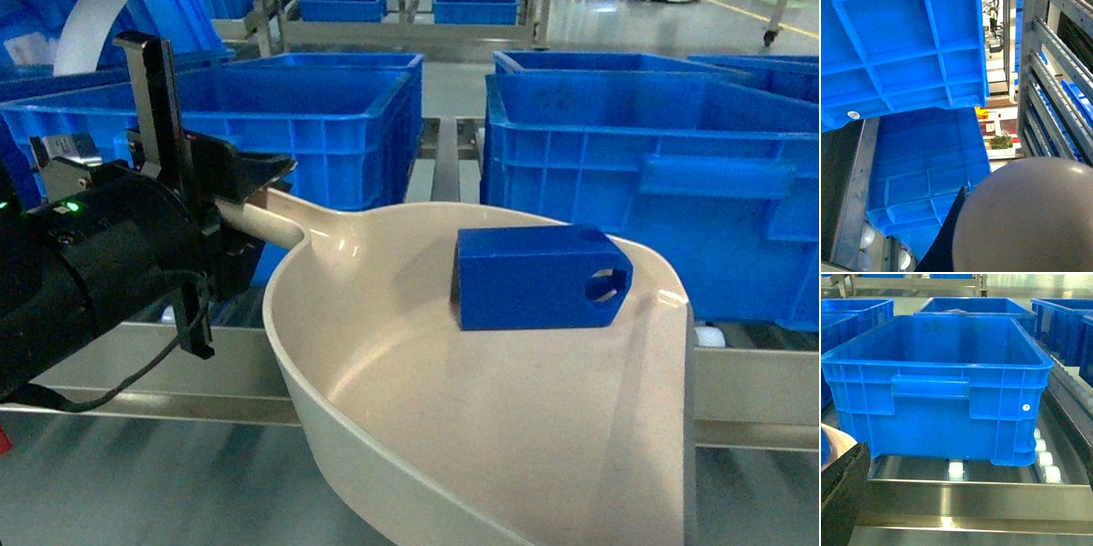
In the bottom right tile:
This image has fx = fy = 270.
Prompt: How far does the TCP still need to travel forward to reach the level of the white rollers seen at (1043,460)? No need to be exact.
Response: Looks like 24 cm.

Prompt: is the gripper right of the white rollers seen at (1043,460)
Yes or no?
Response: No

